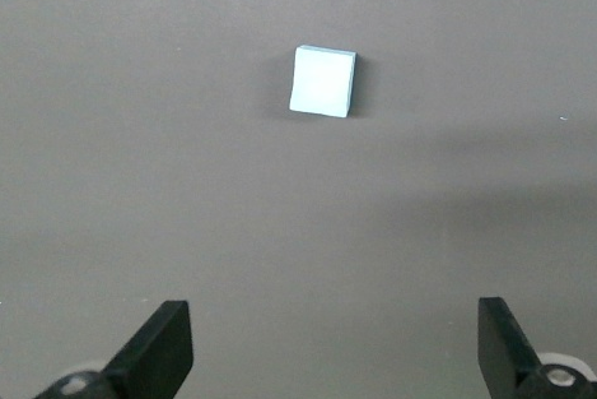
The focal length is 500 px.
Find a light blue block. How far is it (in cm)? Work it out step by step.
Pixel: (322, 72)
Edges: (318, 113), (326, 49)
Span in the image = sqrt((326 - 318)^2 + (113 - 49)^2) = 64 px
True span ≈ 6.5 cm
Depth = focal length * true span / span in the image = 500 * 6.5 / 64 = 50.8 cm
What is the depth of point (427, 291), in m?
0.605
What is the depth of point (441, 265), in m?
0.596
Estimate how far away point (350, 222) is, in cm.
58.6
